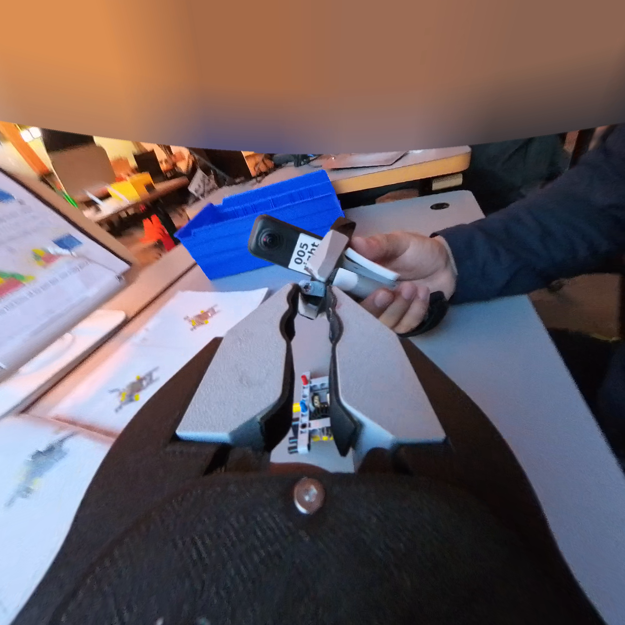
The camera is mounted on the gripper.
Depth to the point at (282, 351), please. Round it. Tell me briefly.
Measured from the camera, the point at (282, 351) is 0.09 m away.
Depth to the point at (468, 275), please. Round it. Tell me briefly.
Measured from the camera, the point at (468, 275) is 0.27 m away.
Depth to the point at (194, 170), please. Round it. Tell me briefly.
Measured from the camera, the point at (194, 170) is 4.60 m away.
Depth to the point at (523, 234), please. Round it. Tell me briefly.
Measured from the camera, the point at (523, 234) is 0.27 m away.
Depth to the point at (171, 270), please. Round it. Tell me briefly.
Measured from the camera, the point at (171, 270) is 0.62 m away.
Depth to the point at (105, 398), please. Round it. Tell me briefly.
Measured from the camera, the point at (105, 398) is 0.31 m away.
